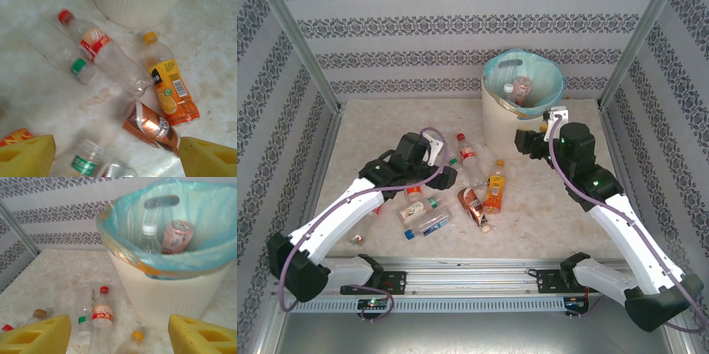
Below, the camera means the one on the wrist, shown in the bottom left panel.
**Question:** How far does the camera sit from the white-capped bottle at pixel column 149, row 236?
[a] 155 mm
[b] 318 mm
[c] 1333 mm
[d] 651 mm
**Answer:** b

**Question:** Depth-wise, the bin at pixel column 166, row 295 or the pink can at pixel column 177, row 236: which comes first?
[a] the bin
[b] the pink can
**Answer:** a

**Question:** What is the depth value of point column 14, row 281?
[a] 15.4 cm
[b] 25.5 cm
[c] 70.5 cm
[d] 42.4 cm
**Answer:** c

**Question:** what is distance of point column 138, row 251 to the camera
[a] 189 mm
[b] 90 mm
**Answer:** a

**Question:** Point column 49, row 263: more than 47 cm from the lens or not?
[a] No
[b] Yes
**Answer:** b

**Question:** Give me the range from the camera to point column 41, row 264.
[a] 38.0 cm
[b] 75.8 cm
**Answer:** b

